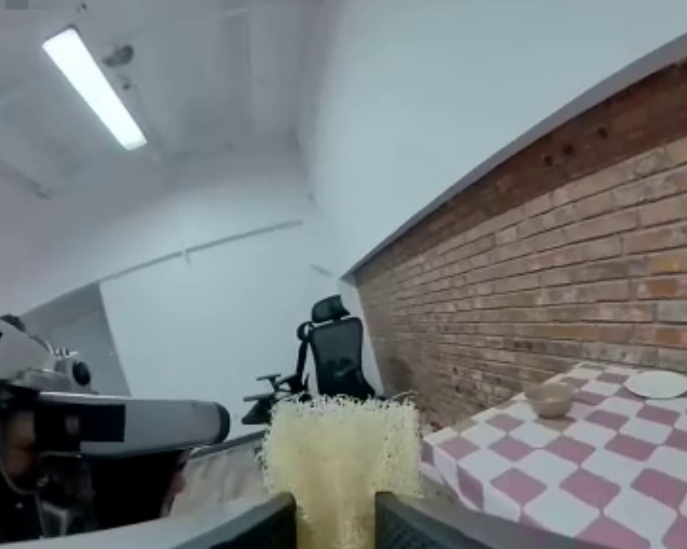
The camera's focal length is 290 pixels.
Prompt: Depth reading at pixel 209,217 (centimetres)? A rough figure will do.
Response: About 311 centimetres

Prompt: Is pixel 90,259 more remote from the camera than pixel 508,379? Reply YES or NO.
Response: YES

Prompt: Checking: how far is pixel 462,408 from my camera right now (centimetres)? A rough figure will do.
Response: About 152 centimetres

